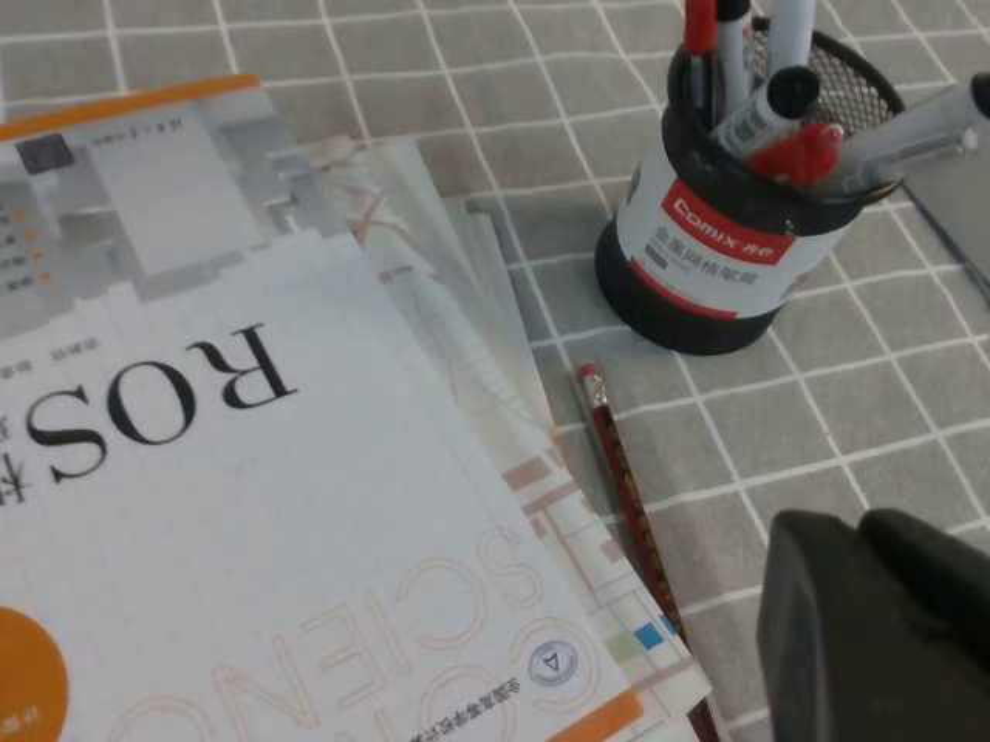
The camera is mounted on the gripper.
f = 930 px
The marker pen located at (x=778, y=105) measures 0.6 inches across.
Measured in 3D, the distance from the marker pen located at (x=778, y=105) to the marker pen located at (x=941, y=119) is 2.4 inches.
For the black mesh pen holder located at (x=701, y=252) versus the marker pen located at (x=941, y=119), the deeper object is the black mesh pen holder.
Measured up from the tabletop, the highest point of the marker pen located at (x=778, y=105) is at 5.4 inches.
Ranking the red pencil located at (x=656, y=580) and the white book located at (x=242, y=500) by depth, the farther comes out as the red pencil.
